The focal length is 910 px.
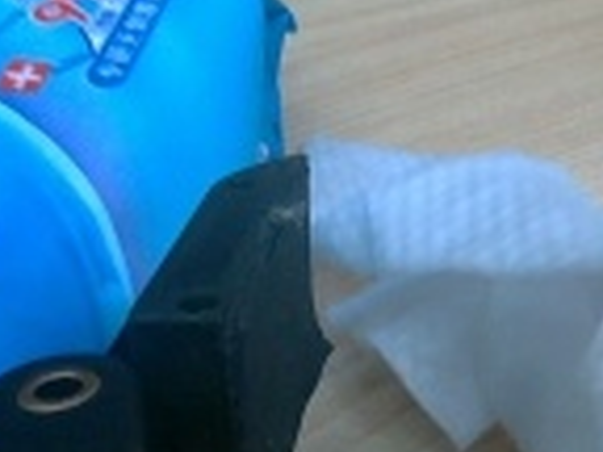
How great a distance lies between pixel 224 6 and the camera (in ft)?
0.510

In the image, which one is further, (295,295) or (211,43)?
(211,43)

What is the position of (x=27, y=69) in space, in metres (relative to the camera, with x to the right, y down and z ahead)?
(-0.040, -0.024, 0.142)

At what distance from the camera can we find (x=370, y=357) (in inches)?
7.18

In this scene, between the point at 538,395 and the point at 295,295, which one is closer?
the point at 295,295

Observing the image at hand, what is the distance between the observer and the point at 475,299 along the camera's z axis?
0.535ft

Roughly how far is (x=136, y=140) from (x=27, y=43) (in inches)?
1.01

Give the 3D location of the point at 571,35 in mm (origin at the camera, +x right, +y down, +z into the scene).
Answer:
(74, -52, 241)

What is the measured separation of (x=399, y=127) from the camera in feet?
0.726

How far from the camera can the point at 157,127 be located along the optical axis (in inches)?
5.44

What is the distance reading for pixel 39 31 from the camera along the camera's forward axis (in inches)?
5.80

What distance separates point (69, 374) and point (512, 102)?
174 millimetres

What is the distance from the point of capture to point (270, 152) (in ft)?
0.520

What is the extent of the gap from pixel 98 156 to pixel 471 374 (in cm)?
7.8

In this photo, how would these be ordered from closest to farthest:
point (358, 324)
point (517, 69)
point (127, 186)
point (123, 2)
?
point (127, 186) → point (123, 2) → point (358, 324) → point (517, 69)

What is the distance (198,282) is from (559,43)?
0.185 metres

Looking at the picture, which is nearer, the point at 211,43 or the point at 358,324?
the point at 211,43

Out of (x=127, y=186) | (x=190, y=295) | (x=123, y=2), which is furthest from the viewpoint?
(x=123, y=2)

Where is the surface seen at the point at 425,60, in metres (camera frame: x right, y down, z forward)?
(0.033, -0.043, 0.236)

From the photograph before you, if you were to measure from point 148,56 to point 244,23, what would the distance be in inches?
0.78

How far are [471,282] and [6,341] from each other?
0.082 metres

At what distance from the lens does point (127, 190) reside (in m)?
0.132

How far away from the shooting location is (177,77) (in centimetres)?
14.4
